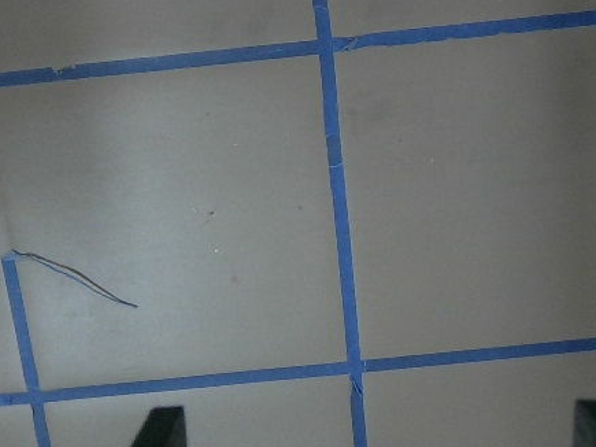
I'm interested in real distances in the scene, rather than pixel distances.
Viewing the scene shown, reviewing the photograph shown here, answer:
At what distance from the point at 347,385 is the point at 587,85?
0.924ft

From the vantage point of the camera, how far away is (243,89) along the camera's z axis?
44.4 centimetres

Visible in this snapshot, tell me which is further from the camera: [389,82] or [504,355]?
[504,355]

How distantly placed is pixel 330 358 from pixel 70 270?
204mm

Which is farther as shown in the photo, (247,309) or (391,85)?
(247,309)

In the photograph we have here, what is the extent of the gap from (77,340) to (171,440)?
0.384 m

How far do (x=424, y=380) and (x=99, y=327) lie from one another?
24.8 cm

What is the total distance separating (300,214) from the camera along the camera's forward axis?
1.521 ft

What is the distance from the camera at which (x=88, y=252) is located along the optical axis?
18.75 inches

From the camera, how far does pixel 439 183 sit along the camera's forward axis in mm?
454

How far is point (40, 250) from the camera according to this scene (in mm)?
477

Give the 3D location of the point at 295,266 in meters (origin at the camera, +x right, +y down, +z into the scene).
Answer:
(-0.002, 0.032, 0.473)

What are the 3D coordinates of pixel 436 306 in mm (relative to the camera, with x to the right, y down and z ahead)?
(103, 62, 476)

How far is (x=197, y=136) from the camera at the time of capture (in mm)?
453

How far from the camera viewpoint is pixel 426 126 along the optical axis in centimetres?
44.5

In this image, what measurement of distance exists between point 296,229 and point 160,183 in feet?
0.338

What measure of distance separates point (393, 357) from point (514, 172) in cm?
16.5

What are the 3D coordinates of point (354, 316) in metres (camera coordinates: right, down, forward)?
(0.042, 0.069, 0.480)

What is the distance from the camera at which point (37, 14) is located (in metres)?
0.438

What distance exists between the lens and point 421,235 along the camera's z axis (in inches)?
18.25
